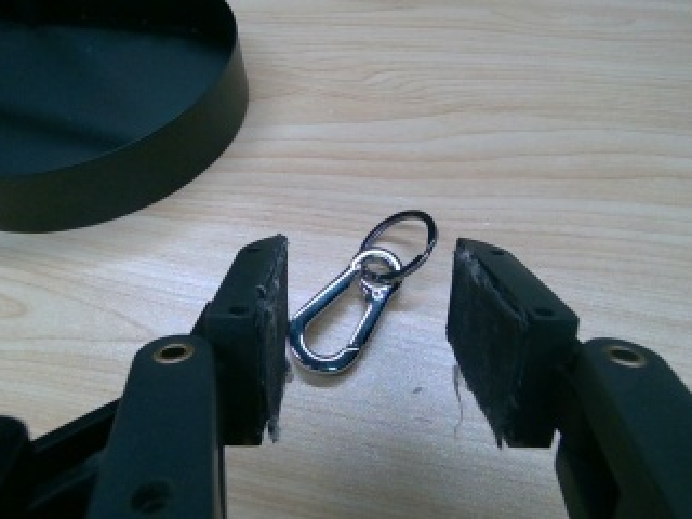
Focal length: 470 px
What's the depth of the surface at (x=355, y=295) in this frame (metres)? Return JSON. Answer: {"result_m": 0.162}
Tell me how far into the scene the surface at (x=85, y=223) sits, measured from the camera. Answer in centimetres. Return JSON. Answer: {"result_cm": 17.9}
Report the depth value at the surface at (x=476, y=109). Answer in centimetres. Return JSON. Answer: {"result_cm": 21.9}
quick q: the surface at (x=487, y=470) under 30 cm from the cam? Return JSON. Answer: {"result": true}
